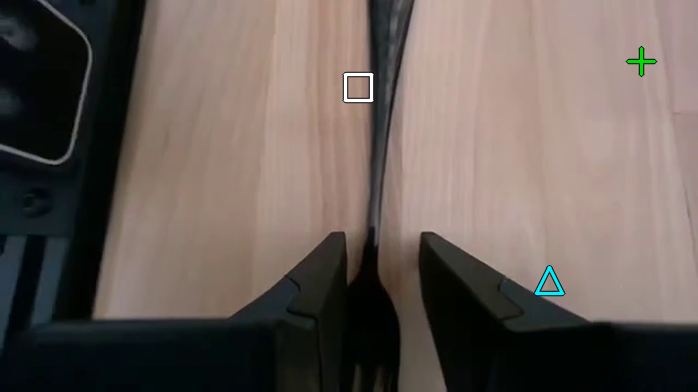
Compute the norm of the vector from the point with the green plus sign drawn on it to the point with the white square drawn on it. 0.101m
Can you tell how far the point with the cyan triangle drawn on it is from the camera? 0.110m
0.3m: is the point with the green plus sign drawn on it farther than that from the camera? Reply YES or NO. NO
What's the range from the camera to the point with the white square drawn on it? 0.123m
